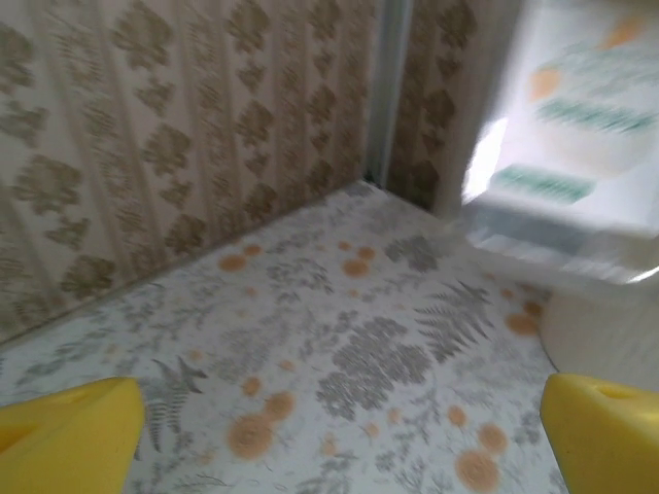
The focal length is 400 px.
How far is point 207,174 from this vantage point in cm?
58.6

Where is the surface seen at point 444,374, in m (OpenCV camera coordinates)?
(0.128, 0.146, 0.462)

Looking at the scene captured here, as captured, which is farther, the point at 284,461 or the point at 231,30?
the point at 231,30

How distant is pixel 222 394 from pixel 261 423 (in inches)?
2.15

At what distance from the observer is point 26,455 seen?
0.062m

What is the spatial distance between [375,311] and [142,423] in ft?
1.482

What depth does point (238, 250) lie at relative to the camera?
2.029ft

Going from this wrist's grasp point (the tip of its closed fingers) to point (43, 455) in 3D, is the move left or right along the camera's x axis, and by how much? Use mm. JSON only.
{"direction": "left", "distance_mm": 49}

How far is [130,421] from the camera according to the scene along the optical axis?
0.090 m

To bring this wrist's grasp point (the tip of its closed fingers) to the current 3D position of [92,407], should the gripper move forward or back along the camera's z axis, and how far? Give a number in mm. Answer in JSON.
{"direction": "back", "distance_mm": 17}

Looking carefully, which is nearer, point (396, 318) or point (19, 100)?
point (19, 100)

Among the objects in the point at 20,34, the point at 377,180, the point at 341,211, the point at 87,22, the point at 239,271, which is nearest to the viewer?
the point at 20,34

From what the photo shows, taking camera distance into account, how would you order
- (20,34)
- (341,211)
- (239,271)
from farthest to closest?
(341,211)
(239,271)
(20,34)

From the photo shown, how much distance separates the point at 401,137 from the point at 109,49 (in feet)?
1.742

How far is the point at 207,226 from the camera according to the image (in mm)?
630

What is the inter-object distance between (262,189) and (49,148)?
0.312 metres

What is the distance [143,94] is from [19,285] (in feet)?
0.880

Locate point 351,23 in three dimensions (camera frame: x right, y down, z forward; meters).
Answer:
(0.030, -0.367, 0.650)

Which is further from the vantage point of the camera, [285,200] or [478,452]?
[285,200]

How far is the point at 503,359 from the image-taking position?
1.582 ft

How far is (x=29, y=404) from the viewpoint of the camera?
77 millimetres

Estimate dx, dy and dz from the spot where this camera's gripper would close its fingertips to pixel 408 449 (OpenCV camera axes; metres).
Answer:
(0.072, 0.164, 0.298)

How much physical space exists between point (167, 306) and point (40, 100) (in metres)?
0.267

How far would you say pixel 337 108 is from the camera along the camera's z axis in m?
0.722

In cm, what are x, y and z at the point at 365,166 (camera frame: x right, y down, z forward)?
(6.9, -17.5, 86.1)

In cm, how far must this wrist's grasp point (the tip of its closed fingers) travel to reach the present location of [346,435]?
34.1

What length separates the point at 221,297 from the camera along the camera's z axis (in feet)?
1.767
